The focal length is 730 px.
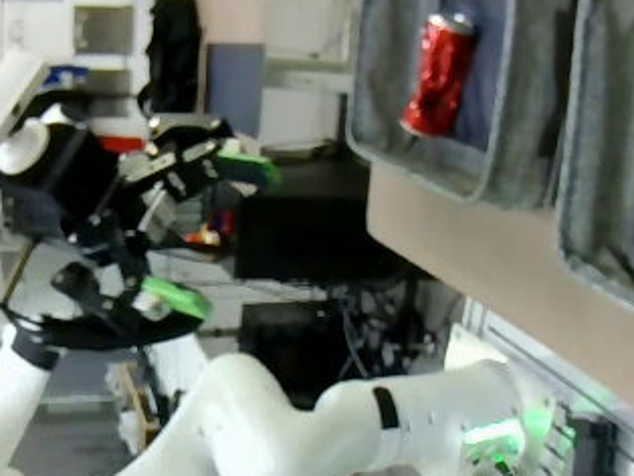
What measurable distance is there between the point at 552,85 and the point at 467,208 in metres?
0.21

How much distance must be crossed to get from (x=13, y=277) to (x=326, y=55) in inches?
114.43

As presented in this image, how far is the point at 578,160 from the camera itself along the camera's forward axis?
538 millimetres

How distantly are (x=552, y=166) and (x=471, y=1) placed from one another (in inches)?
8.99

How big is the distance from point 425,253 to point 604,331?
30.8 cm

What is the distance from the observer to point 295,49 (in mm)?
3596

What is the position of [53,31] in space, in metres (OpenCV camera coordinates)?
(-2.088, -1.720, 5.637)

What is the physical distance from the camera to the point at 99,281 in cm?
44.1

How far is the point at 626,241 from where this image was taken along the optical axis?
56.0cm

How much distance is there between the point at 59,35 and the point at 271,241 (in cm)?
450.8

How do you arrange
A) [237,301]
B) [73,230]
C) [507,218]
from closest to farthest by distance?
1. [73,230]
2. [507,218]
3. [237,301]

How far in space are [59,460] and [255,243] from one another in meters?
3.24

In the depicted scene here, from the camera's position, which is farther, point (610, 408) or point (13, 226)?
point (610, 408)

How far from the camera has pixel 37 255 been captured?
1.611 ft

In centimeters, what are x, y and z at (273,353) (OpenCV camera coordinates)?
(-16.9, 45.9, 292.7)

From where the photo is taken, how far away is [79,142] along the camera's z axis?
442 mm

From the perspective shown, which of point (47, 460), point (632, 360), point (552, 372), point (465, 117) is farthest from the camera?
point (47, 460)

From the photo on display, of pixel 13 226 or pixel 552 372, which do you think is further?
pixel 552 372

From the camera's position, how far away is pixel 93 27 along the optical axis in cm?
576.4

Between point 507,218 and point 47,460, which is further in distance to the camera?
point 47,460

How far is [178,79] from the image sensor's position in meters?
2.36

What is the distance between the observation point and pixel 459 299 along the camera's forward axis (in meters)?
2.34

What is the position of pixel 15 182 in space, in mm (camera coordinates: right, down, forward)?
(-185, -37, 434)
